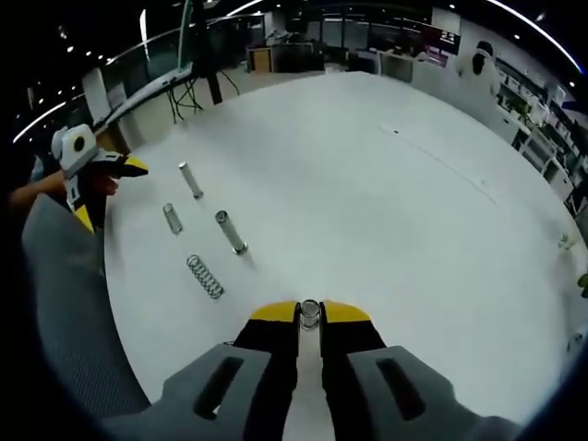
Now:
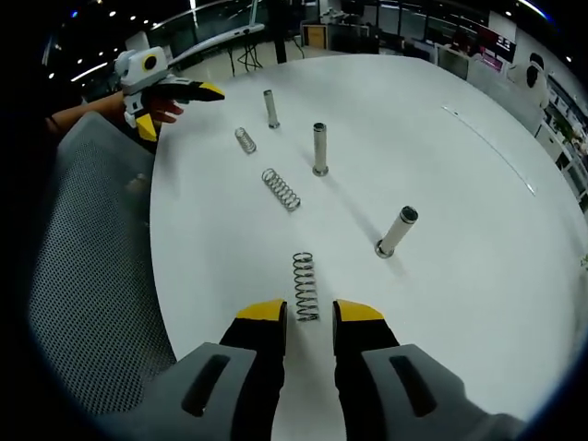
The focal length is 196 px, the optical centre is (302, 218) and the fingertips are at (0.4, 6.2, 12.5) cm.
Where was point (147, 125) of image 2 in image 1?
[84, 218]
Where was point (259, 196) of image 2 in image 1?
[189, 281]
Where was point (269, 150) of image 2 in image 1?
[194, 228]
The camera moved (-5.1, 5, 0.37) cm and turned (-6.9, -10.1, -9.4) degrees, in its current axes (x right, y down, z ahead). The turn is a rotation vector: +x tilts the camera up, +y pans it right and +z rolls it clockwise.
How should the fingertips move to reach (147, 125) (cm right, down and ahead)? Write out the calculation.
Match in image 1: (84, 218)
Lens distortion: too large to triangulate
Estimated depth ≈ 15.6 cm
Right of the camera ≈ -18.3 cm
Down from the camera ≈ -10.9 cm
Offset = (right, down, depth) − fingertips = (-18.3, -10.9, 15.6) − (0.4, 6.2, 12.5) = (-18.7, -17.1, 3.1) cm
If I closed now, would that point be between the fingertips? no
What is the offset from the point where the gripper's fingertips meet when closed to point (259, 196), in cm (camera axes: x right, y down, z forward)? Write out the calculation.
Match in image 1: (189, 281)
Lens distortion: too large to triangulate
Estimated depth ≈ 19.4 cm
Right of the camera = (x − centre x) × depth ÷ focal length = (259 − 302) × 19.4 ÷ 196 = -4.3 cm
Down from the camera = (y − centre y) × depth ÷ focal length = (196 − 218) × 19.4 ÷ 196 = -2.2 cm
Offset = (right, down, depth) − fingertips = (-4.3, -2.2, 19.4) − (0.4, 6.2, 12.5) = (-4.7, -8.4, 6.9) cm
If I closed now, would that point be between the fingertips? no
